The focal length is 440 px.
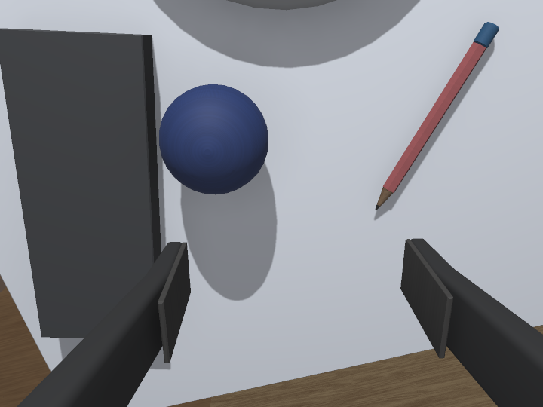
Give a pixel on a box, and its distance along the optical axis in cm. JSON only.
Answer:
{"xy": [83, 168], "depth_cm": 28.8}

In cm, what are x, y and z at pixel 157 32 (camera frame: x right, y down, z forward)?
(-7.3, -10.9, 28.4)

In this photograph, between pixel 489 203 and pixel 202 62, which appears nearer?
pixel 202 62

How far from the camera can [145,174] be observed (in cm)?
29.0

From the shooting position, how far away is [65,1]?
0.28 meters

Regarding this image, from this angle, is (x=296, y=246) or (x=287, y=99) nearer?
(x=287, y=99)

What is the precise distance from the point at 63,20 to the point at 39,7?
0.052 ft

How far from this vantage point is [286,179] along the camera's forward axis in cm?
31.7

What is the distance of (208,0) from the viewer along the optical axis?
27.8 cm

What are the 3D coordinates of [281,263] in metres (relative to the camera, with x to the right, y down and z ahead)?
(0.008, 0.046, 0.339)

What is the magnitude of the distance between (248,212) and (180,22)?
0.14 meters

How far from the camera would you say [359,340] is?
0.36 metres

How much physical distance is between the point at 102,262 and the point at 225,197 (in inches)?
3.81

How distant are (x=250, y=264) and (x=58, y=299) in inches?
5.52

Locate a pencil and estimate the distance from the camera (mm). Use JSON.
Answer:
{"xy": [439, 109], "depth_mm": 292}

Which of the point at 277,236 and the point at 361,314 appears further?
the point at 361,314

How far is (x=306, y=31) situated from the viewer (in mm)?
285

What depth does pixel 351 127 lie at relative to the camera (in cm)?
30.5

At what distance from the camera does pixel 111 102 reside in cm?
27.5

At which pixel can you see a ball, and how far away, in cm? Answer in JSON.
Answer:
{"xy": [213, 139], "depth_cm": 24.0}
